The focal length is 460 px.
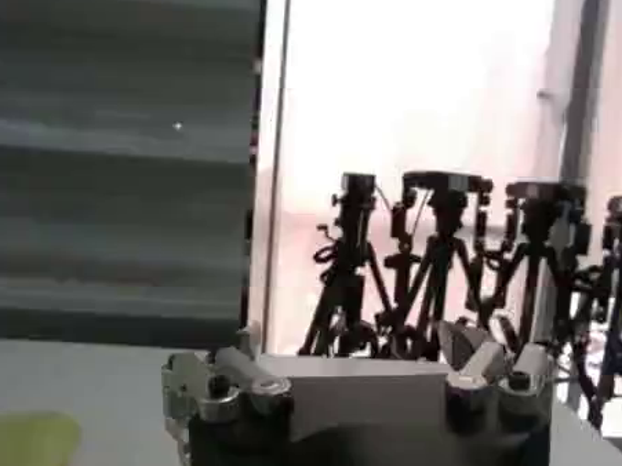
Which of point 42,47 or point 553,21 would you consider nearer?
point 42,47

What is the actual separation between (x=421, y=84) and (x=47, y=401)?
145.2 centimetres

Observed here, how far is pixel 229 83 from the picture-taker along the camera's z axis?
4.614ft

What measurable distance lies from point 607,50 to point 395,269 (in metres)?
1.19

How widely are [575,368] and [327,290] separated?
30.28 inches

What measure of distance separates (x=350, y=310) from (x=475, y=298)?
406 millimetres

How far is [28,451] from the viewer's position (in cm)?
39.4

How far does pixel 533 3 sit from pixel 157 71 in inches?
50.77

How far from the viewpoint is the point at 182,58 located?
4.583 feet

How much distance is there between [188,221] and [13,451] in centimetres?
104.8

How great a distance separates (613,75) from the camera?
1576 millimetres

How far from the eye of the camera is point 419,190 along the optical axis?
4.090ft

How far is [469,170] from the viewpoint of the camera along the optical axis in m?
1.63

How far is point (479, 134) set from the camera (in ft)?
5.28

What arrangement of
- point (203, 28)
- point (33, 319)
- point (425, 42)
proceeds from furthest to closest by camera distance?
point (425, 42) → point (33, 319) → point (203, 28)

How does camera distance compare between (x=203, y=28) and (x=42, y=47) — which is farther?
(x=42, y=47)

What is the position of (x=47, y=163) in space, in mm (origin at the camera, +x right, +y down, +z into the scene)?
(-774, -204, 1399)

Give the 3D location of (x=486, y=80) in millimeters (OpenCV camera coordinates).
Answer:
(624, -540, 1587)

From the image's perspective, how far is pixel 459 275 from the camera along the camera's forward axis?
133.5 cm

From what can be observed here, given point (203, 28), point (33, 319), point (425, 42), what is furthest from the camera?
point (425, 42)

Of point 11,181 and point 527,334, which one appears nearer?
point 527,334

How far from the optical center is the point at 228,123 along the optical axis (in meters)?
1.42

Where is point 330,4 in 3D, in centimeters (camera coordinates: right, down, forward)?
(6.6, -75.2, 151.4)
